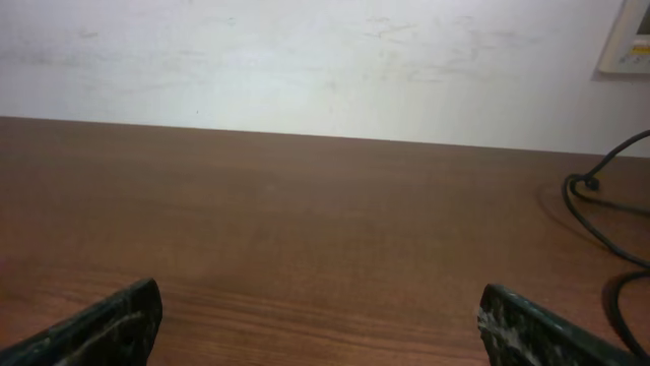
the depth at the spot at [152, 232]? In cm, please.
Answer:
38.5 cm
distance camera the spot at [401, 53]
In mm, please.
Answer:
544 mm
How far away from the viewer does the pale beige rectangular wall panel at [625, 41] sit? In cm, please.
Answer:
48.3 cm
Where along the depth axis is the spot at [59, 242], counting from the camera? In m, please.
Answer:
0.367 m
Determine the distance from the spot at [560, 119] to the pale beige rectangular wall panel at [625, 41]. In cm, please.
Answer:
13.2 cm
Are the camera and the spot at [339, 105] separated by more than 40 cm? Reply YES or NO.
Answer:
YES
